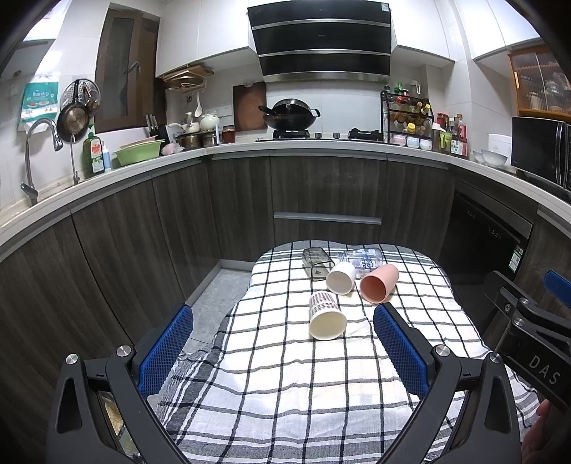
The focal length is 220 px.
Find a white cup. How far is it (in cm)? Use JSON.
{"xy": [341, 278], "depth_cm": 50.1}
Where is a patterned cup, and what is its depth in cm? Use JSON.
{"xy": [326, 316], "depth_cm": 37.6}
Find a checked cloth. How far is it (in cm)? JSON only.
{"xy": [285, 392], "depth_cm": 29.5}
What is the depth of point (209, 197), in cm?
121.8
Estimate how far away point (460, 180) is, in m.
0.783
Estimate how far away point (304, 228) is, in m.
1.202
